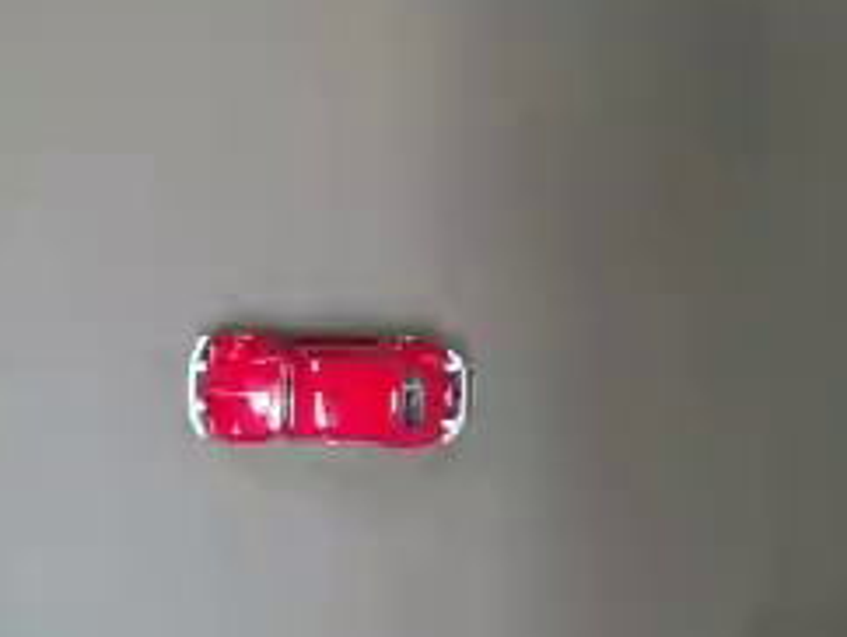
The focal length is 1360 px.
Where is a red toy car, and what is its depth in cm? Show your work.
Pixel: (264, 386)
Endpoints: (190, 385), (466, 391)
Apparent size = sqrt((466 - 190)**2 + (391 - 385)**2) = 276 px
Actual size ~ 11.6 cm
Distance from the camera = focal length * actual size / apparent size = 1360 * 11.6 / 276 = 57.2 cm
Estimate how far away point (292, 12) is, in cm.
56.6
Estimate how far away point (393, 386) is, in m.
0.559
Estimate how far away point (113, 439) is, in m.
0.593
